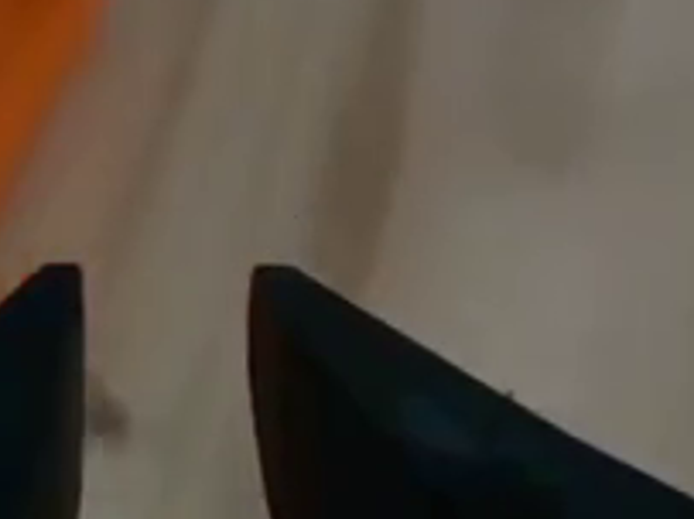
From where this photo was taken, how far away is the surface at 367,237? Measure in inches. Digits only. 17.1
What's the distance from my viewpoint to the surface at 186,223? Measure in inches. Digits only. 16.8
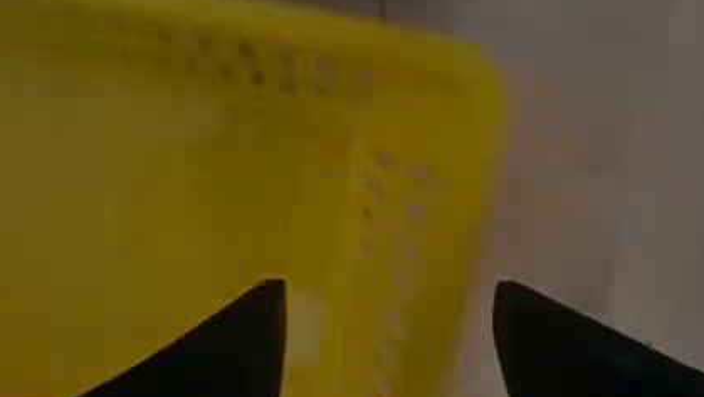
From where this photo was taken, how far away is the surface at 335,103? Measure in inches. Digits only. 5.1
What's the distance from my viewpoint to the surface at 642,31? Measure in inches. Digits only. 5.5
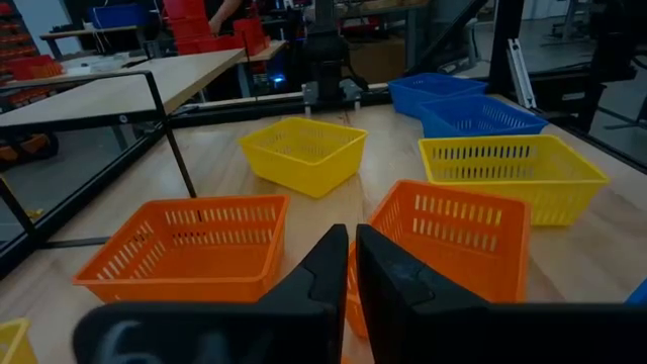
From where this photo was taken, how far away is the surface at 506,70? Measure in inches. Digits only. 26.9
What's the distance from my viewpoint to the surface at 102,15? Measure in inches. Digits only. 104.2
